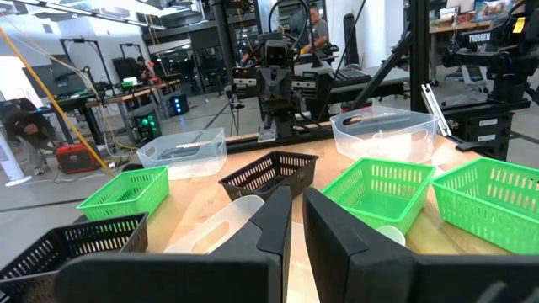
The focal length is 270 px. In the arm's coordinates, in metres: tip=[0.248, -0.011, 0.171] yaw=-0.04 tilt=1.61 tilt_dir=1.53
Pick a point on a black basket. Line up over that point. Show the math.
Black basket: at (116, 234)
Going straight down, the gripper lands: below the image
Error right in the image ≈ -0.273 m
Error up in the image ≈ 0.248 m
Image right, in the arm's axes = (cos(yaw), sin(yaw)) = (cos(-0.04), sin(-0.04)) = (0.999, -0.040)
Image up, in the arm's axes = (-sin(yaw), cos(yaw)) = (0.040, 0.999)
Move = error right * image right + error up * image up = -0.273 * (0.999, -0.040) + 0.248 * (0.040, 0.999) = (-0.263, 0.259) m
New position = tip + move = (0.248, -0.011) + (-0.263, 0.259) = (-0.015, 0.248) m
Distance to move = sqrt((-0.263)^2 + 0.259^2) = 0.369 m
Lined up before the move (within 0.02 m)? 0.369 >= 0.02, so no
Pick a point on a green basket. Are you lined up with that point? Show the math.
Green basket: at (487, 190)
Going straight down, the gripper lands: below the image
Error right in the image ≈ 0.266 m
Error up in the image ≈ 0.249 m
Image right, in the arm's axes = (cos(yaw), sin(yaw)) = (cos(-0.04), sin(-0.04)) = (0.999, -0.040)
Image up, in the arm's axes = (-sin(yaw), cos(yaw)) = (0.040, 0.999)
Move = error right * image right + error up * image up = 0.266 * (0.999, -0.040) + 0.249 * (0.040, 0.999) = (0.276, 0.238) m
New position = tip + move = (0.248, -0.011) + (0.276, 0.238) = (0.524, 0.227) m
Distance to move = sqrt(0.276^2 + 0.238^2) = 0.364 m
Lined up (within 0.02 m)? 0.364 >= 0.02, so no
